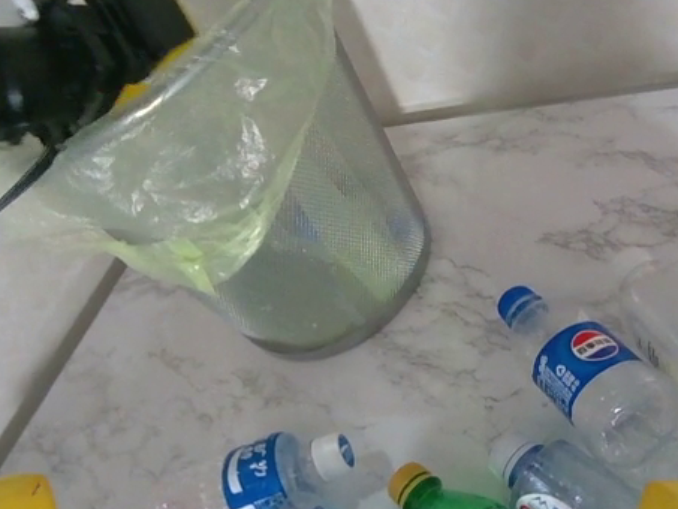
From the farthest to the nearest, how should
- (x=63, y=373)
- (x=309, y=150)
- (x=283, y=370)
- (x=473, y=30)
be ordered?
1. (x=63, y=373)
2. (x=473, y=30)
3. (x=283, y=370)
4. (x=309, y=150)

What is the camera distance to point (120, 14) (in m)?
0.344

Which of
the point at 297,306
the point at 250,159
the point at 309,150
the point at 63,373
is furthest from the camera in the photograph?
the point at 63,373

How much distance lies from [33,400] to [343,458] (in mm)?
507

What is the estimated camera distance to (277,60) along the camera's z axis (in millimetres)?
348

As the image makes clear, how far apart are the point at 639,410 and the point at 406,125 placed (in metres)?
0.444

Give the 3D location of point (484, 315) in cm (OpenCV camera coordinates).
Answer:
(11.7, 4.9, 47.2)

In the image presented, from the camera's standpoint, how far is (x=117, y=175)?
33.0 centimetres

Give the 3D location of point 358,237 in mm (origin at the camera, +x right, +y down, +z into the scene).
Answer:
(15, -13, 454)

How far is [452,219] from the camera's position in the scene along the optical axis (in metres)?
0.557

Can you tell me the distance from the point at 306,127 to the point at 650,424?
0.268 m

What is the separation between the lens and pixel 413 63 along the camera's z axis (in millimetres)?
640

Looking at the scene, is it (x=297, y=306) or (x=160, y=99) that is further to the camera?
(x=297, y=306)

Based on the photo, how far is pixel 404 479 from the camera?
0.370 metres

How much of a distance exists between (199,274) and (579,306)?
27.8 centimetres

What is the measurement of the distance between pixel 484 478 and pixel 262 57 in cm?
30.2

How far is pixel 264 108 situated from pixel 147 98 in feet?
0.222

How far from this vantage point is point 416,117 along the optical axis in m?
0.688

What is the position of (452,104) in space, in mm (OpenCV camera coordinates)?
(127, -167, 664)

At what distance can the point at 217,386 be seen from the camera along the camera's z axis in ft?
1.880

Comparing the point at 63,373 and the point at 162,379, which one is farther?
the point at 63,373

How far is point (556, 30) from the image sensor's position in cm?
54.8

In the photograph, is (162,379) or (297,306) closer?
(297,306)
